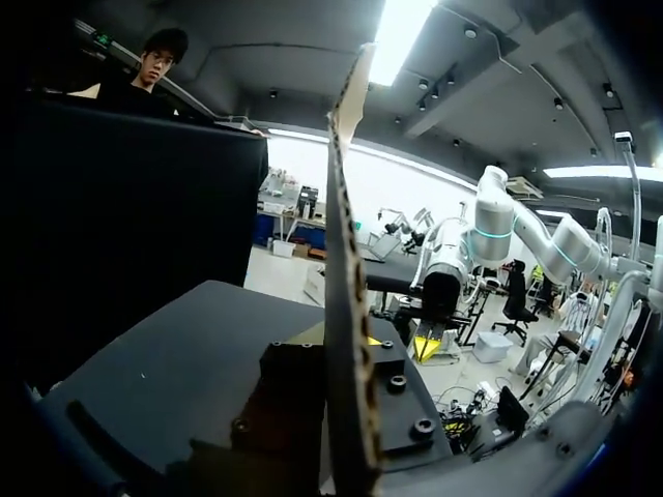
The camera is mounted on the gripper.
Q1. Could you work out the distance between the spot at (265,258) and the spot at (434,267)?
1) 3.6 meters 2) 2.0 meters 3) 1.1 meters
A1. 1

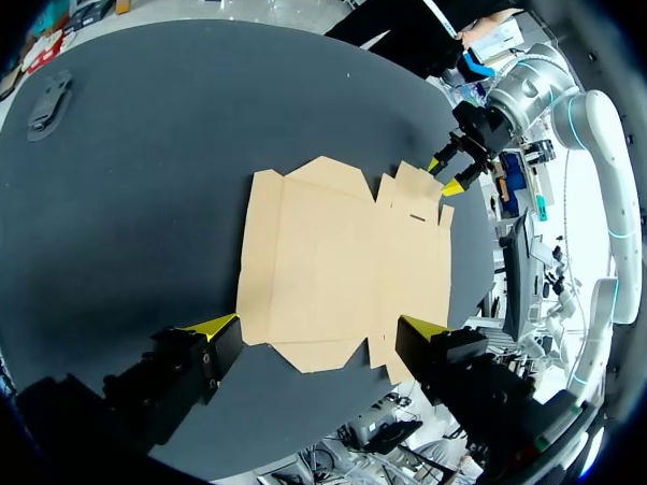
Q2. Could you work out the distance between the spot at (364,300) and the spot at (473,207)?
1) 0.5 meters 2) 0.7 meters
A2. 1

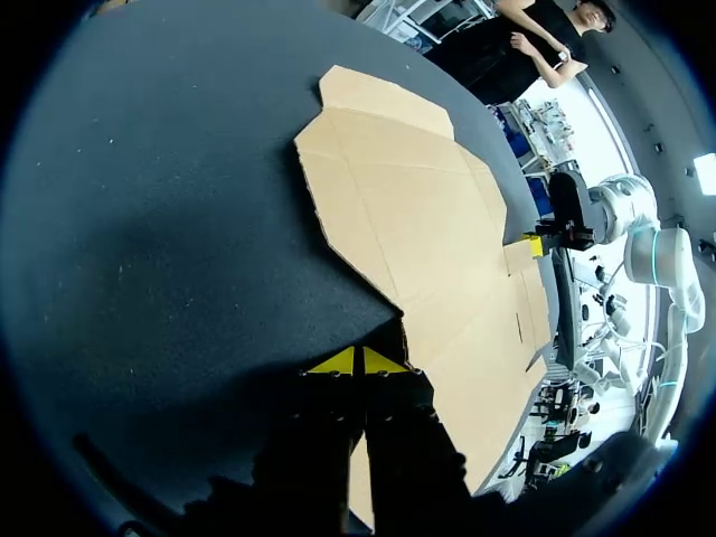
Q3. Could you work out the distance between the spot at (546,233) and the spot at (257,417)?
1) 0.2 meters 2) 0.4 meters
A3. 2

